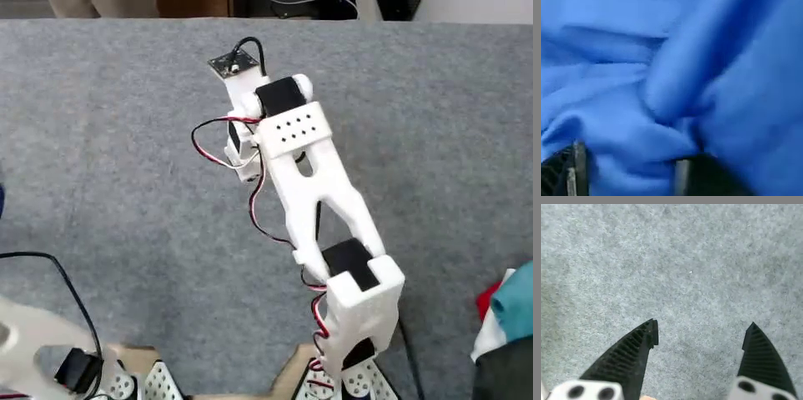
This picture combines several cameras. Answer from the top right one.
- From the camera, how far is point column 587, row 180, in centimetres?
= 12.0
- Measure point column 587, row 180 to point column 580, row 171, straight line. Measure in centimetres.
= 0.4
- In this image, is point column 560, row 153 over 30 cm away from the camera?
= No.
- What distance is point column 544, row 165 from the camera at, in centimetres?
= 11.3
